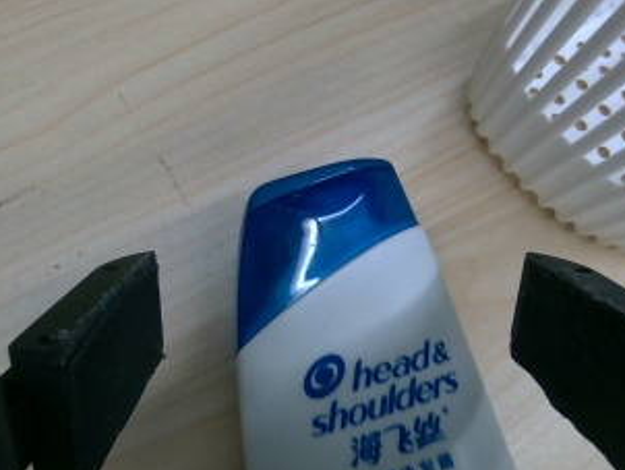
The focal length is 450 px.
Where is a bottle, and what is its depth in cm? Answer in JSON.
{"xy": [369, 419], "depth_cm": 9.3}
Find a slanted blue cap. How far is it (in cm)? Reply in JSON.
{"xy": [323, 212], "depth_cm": 10.6}
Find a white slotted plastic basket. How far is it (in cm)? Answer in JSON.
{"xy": [603, 92], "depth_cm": 10.1}
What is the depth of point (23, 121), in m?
0.14
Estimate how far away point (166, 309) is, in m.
0.13
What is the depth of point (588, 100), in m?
0.11
